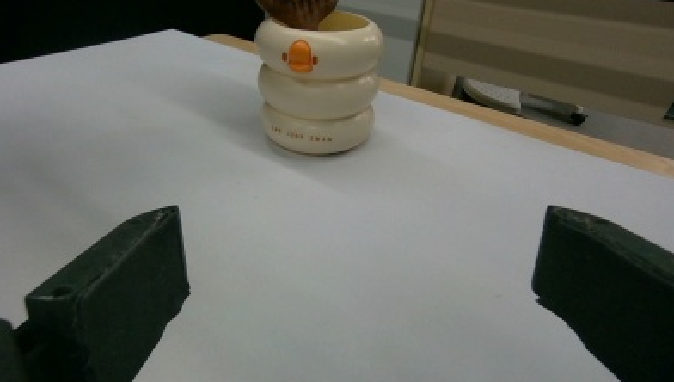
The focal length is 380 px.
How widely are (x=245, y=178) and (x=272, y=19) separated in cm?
12.5

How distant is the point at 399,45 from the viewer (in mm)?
1468

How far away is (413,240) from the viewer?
0.806ft

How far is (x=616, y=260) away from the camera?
0.241 feet

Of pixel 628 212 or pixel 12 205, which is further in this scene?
pixel 628 212

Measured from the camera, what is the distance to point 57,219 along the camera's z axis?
9.31 inches

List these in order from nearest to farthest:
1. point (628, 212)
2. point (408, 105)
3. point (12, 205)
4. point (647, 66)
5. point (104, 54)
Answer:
1. point (12, 205)
2. point (628, 212)
3. point (408, 105)
4. point (104, 54)
5. point (647, 66)

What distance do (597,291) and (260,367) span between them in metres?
0.141

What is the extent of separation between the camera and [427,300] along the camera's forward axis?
207 millimetres

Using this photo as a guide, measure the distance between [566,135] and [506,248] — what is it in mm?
254

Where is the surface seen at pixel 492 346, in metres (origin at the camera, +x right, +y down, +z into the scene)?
(0.077, 0.077, 0.186)

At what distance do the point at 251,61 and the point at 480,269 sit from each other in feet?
1.363

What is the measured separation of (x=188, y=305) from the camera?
193 mm

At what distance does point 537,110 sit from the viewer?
6.364 feet

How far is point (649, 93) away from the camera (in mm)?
1139

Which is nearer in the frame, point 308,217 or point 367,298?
point 367,298

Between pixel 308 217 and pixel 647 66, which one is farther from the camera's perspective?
pixel 647 66

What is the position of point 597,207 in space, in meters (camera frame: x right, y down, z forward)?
(0.197, 0.012, 0.286)

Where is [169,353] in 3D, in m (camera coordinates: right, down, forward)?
(-0.078, 0.076, 0.171)

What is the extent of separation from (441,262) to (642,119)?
1.323 metres

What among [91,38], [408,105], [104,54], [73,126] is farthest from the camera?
[91,38]

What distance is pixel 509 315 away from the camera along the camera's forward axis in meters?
0.202

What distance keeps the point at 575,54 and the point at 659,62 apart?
208 mm
